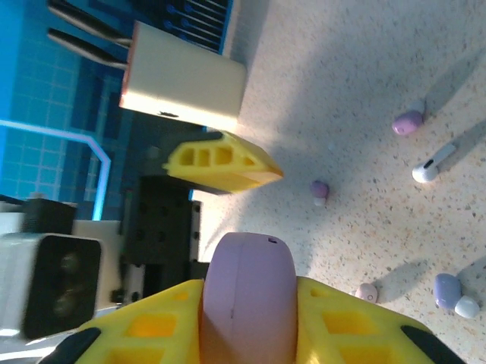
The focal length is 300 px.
Q: Nudging the lilac earbud at x=408, y=121 sideways with fingers on its left side in the camera's view: toward the gripper or away from the gripper?
A: Away from the gripper
Q: Turned upside down, would this picture show the white stemmed earbud at x=424, y=174 on the gripper's right?
A: No
Q: Which side of the image has the lilac earbud at x=408, y=121 in it, right or left?
A: Right
